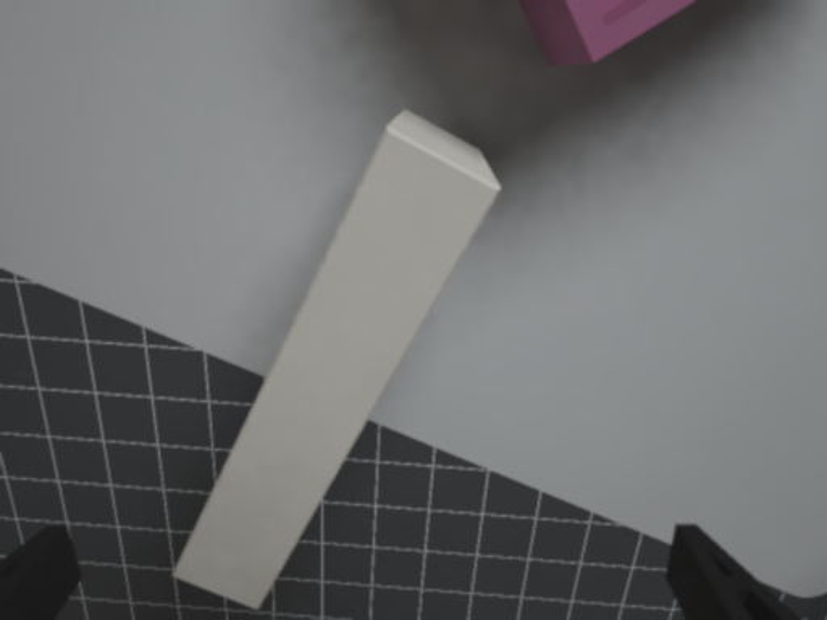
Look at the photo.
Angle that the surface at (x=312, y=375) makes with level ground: 0 deg
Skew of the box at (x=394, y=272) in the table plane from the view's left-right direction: 63 deg
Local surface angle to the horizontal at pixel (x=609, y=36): 0 deg
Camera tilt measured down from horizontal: 68 deg
